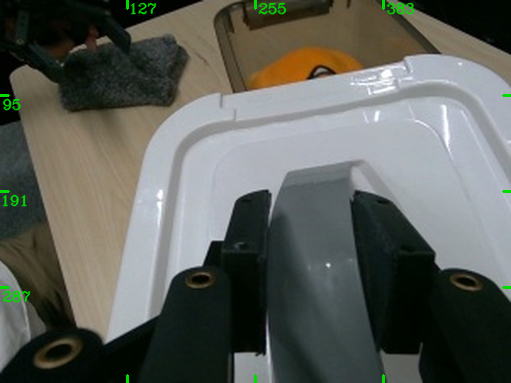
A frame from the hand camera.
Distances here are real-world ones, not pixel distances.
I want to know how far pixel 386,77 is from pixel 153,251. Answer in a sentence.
A string stretched from pixel 386,77 to pixel 153,251 would measure 0.129 m.

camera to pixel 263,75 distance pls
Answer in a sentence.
The distance from the camera to pixel 263,75 is 0.360 m.

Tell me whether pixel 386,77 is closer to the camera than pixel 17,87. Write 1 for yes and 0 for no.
1

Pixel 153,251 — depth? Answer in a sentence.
Looking through the camera, pixel 153,251 is about 0.132 m away.

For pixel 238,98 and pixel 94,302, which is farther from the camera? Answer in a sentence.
Depth comparison of pixel 238,98 and pixel 94,302: the farther is pixel 94,302.

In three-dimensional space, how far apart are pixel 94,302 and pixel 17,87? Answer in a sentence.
A straight line from pixel 94,302 to pixel 17,87 would be 0.417 m long.

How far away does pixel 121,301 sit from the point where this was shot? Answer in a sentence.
The estimated depth of pixel 121,301 from the camera is 0.120 m.

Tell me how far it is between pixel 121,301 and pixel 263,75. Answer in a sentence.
Pixel 121,301 and pixel 263,75 are 0.287 m apart.

